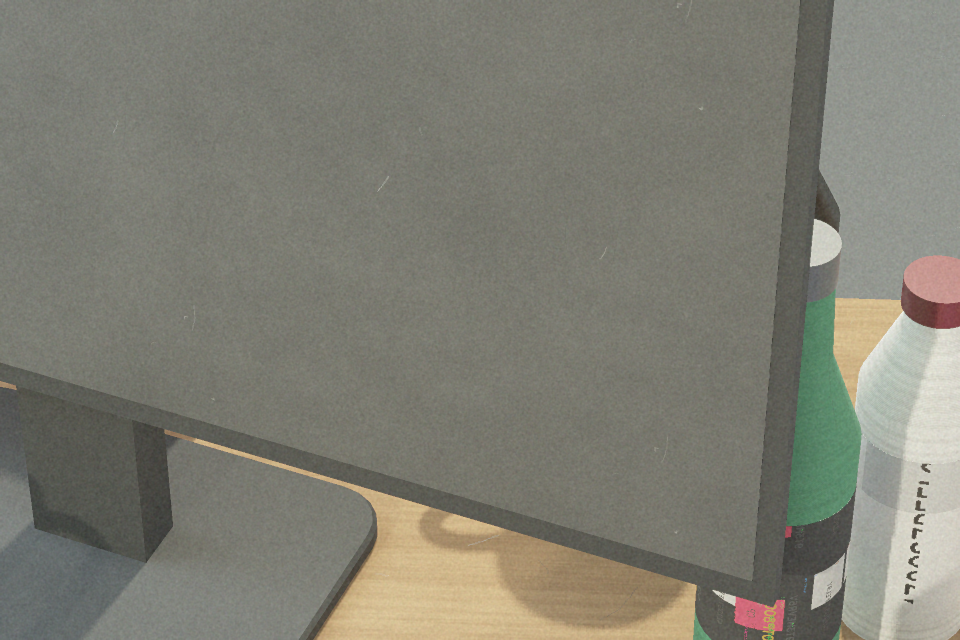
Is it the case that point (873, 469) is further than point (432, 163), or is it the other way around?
point (873, 469)

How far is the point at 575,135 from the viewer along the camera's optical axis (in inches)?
40.25

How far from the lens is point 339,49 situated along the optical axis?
3.418 feet

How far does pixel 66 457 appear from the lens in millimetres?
1252

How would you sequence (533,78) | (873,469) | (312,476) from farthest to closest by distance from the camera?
(312,476), (873,469), (533,78)

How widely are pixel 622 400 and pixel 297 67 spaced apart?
17.2cm

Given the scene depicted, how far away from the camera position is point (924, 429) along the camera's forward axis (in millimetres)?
1168

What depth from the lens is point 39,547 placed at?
1280 mm

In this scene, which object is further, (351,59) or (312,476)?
(312,476)

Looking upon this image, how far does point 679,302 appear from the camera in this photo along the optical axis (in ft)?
3.441

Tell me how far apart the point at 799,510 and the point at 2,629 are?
1.136 feet

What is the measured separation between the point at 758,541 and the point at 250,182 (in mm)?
232

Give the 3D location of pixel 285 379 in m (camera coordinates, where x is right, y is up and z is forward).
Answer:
(-0.076, -0.023, 1.154)

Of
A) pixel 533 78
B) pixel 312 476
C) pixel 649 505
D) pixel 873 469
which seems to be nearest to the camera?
pixel 533 78

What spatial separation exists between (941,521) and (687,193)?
250mm

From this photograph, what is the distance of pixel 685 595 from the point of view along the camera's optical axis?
1.272 meters

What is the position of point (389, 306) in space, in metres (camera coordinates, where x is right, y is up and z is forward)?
(-0.034, 0.005, 1.108)

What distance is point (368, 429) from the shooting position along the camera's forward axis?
115.2 cm

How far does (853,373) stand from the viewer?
54.55 inches

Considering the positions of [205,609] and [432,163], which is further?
[205,609]

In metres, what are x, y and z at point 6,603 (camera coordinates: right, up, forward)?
(-0.201, -0.120, 1.254)

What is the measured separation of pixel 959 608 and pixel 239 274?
13.60 inches

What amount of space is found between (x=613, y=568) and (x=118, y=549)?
21.5 centimetres
